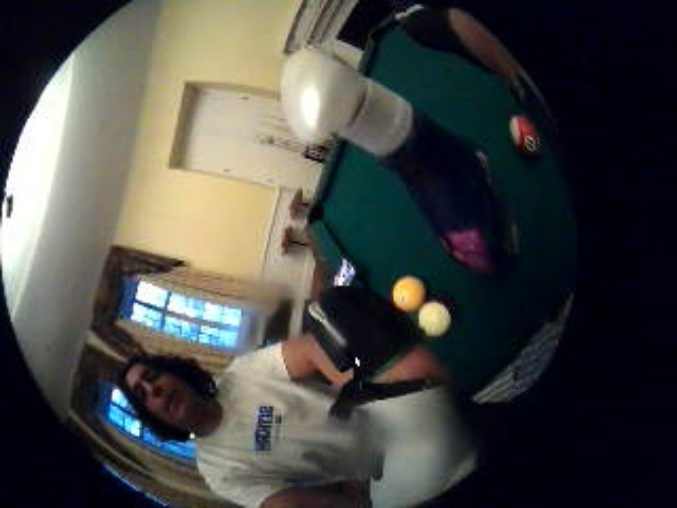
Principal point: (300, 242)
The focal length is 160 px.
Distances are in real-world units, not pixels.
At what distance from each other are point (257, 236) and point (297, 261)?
78.1 centimetres

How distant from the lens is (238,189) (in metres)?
2.47

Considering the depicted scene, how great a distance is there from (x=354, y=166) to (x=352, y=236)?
29.6 centimetres

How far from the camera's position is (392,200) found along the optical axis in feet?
1.17

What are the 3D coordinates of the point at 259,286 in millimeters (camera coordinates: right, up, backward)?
(-608, -659, -2369)

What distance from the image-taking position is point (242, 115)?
2153mm

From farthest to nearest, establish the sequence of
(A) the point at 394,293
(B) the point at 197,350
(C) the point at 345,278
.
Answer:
(B) the point at 197,350 → (C) the point at 345,278 → (A) the point at 394,293

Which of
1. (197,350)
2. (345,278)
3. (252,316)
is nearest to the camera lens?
(345,278)

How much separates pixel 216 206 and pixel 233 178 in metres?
0.53

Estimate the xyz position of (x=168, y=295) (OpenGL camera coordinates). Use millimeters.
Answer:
(-2331, -930, -2311)

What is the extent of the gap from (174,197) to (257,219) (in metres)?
1.45

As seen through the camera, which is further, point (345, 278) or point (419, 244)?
point (345, 278)

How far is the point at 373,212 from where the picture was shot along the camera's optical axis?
42.2 centimetres

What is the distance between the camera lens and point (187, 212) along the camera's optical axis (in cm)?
227.3

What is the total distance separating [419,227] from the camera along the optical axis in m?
0.27

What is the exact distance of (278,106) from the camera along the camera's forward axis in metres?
2.18

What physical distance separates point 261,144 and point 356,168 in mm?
2396

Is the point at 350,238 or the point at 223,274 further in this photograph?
the point at 223,274

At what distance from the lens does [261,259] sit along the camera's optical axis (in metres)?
2.58

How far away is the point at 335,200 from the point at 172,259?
102.77 inches

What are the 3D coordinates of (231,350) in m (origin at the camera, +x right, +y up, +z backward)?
(-0.927, -1.467, -1.867)

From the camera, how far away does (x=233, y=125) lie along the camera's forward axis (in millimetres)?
2194
